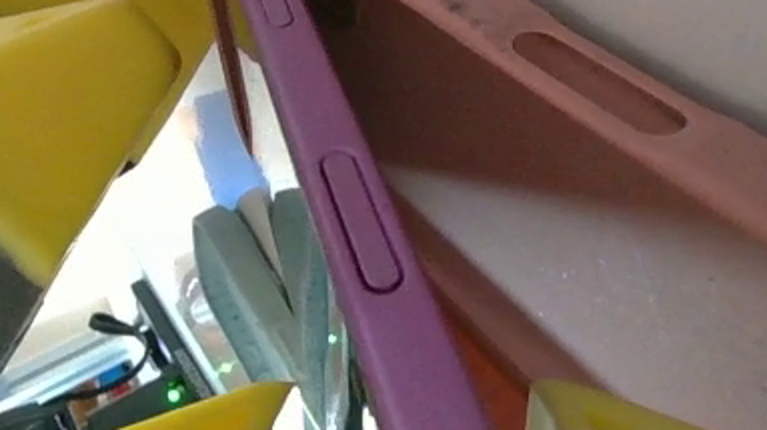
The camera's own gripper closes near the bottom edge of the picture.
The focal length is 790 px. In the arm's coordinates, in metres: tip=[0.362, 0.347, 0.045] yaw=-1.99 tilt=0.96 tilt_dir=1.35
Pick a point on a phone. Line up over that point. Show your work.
Phone: at (361, 229)
Where the gripper would land: (594, 307)
Error right in the image: about -0.004 m
Error up in the image: about 0.030 m
Image right, in the arm's axes = (cos(yaw), sin(yaw)) = (cos(-1.99), sin(-1.99)) = (-0.407, -0.913)
Image up, in the arm's axes = (-sin(yaw), cos(yaw)) = (0.913, -0.407)
Move = error right * image right + error up * image up = -0.004 * (-0.407, -0.913) + 0.030 * (0.913, -0.407) = (0.029, -0.009) m
New position = tip + move = (0.362, 0.347) + (0.029, -0.009) = (0.391, 0.338) m
Distance to move = sqrt(0.029^2 + (-0.009)^2) = 0.030 m
Lined up before the move (within 0.02 m)? 0.030 >= 0.02, so no
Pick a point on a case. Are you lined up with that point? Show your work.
Case: at (629, 109)
Where the gripper would land: (594, 307)
Error right in the image: about 0.007 m
Error up in the image: about 0.040 m
Image right, in the arm's axes = (cos(yaw), sin(yaw)) = (cos(-1.99), sin(-1.99)) = (-0.407, -0.913)
Image up, in the arm's axes = (-sin(yaw), cos(yaw)) = (0.913, -0.407)
Move = error right * image right + error up * image up = 0.007 * (-0.407, -0.913) + 0.040 * (0.913, -0.407) = (0.034, -0.023) m
New position = tip + move = (0.362, 0.347) + (0.034, -0.023) = (0.396, 0.324) m
Distance to move = sqrt(0.034^2 + (-0.023)^2) = 0.041 m
Lined up (within 0.02 m)? 0.041 >= 0.02, so no
